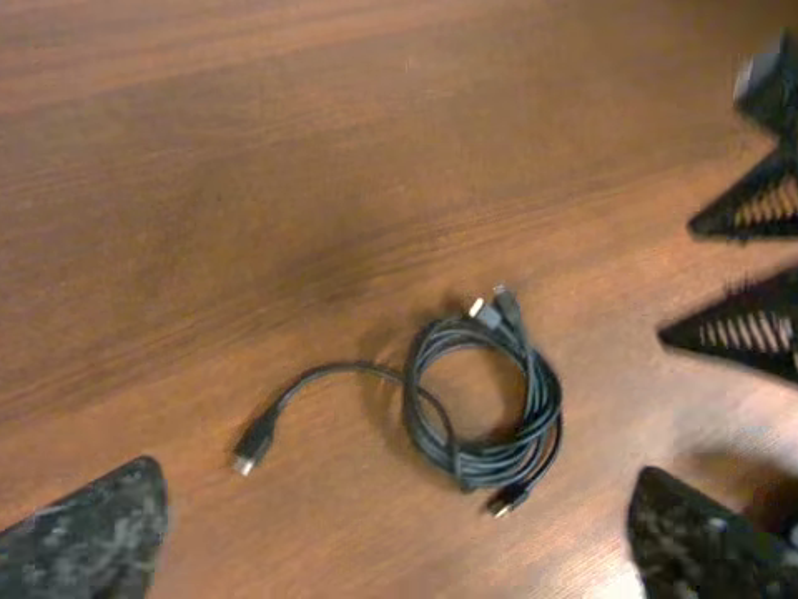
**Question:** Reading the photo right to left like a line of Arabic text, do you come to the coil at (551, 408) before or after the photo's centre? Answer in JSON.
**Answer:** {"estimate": "before"}

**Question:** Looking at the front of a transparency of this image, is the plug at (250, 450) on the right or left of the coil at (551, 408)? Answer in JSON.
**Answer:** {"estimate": "left"}

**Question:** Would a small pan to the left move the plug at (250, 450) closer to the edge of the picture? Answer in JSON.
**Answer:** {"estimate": "no"}

